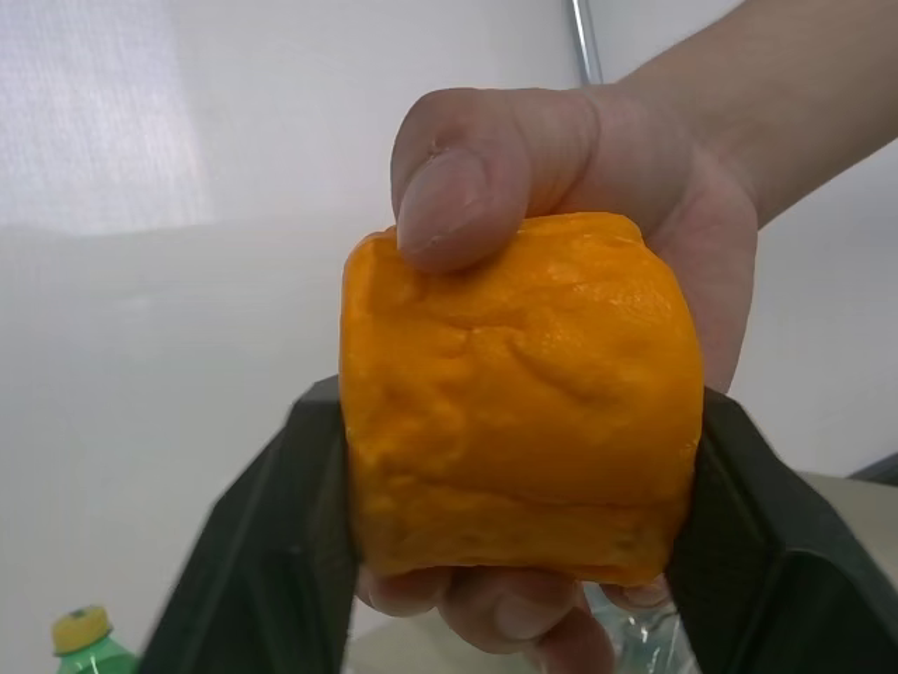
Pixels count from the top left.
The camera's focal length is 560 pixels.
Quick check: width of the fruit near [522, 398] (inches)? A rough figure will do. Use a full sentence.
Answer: A gripper closing on the fruit near [522, 398] needs an opening of about 2 in.
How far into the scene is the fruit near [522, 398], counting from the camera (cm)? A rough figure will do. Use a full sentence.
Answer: Measured from the camera, the fruit near [522, 398] is 7 cm away.
